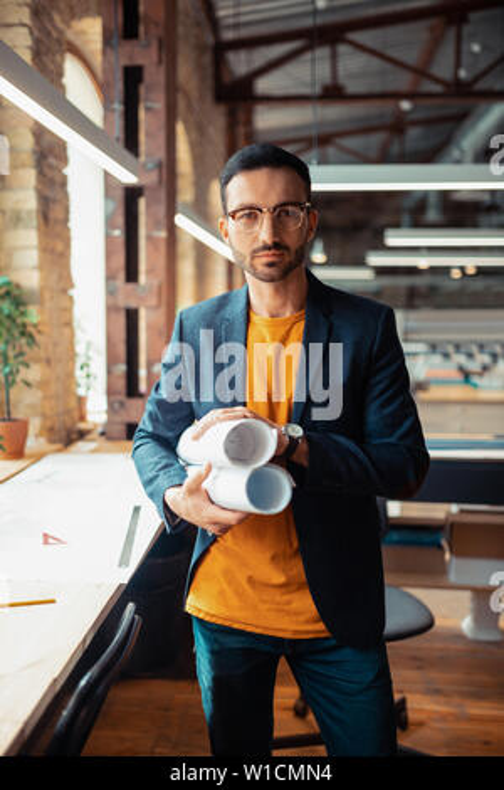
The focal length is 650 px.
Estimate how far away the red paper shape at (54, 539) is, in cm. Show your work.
Endpoints: (41, 541), (66, 541)
Actual span ≈ 7.2 cm
Apparent span = 66 − 41 = 25 px
Distance from the camera = focal length × actual span / apparent span = 650 × 7.2 / 25 = 187.2 cm
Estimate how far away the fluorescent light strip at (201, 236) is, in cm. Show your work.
Endpoints: (175, 215), (234, 257)
Actual span ≈ 42.5 cm
Apparent span = √((234 − 175)² + (257 − 215)²) = 72 px
Distance from the camera = focal length × actual span / apparent span = 650 × 42.5 / 72 = 383.7 cm
